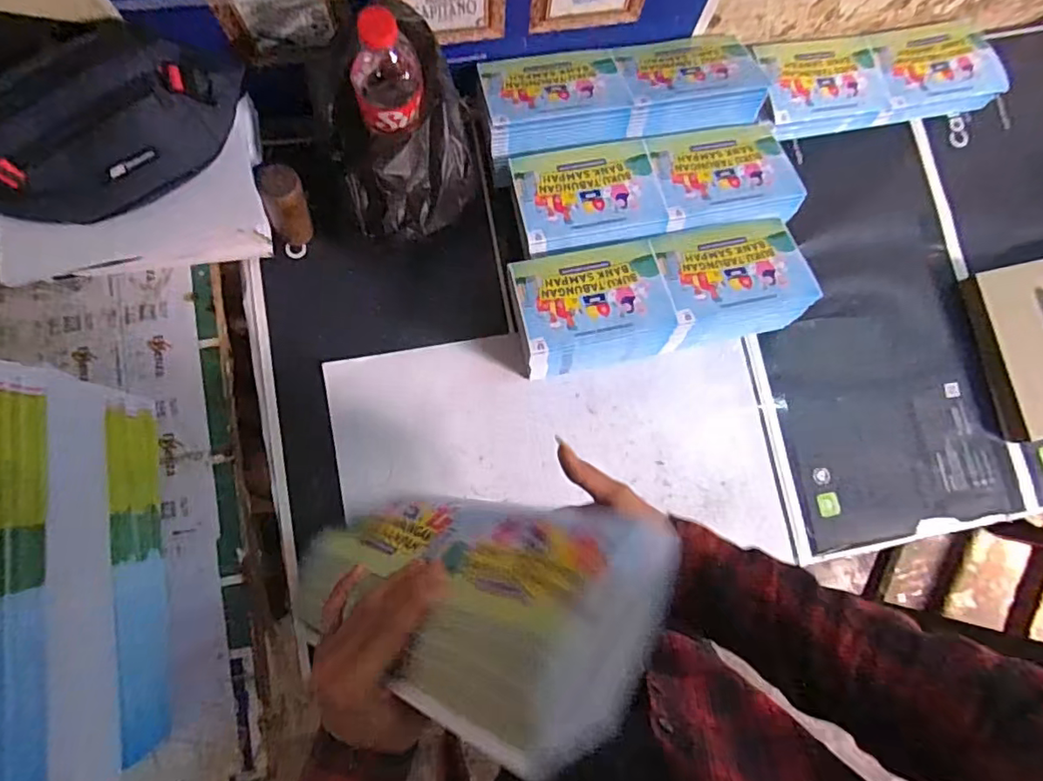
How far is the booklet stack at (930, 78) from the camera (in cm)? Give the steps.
Endpoints: (884, 82), (999, 57)
Real size: about 14.8 cm
Size in the image = sqrt((999 - 884)^2 + (82 - 57)^2) = 118 px
Focal length: about 560 px
Depth = focal length * real size / size in the image = 560 * 14.8 / 118 = 70.2 cm
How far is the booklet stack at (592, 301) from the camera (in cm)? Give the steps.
Endpoints: (518, 331), (672, 300)
Real size: about 17.0 cm
Size in the image = sqrt((672 - 518)^2 + (331 - 300)^2) = 157 px
Depth = focal length * real size / size in the image = 560 * 17.0 / 157 = 60.6 cm
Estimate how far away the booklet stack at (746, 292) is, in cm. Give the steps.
Endpoints: (670, 294), (811, 268)
Real size: about 15.8 cm
Size in the image = sqrt((811 - 670)^2 + (294 - 268)^2) = 143 px
Depth = focal length * real size / size in the image = 560 * 15.8 / 143 = 61.9 cm
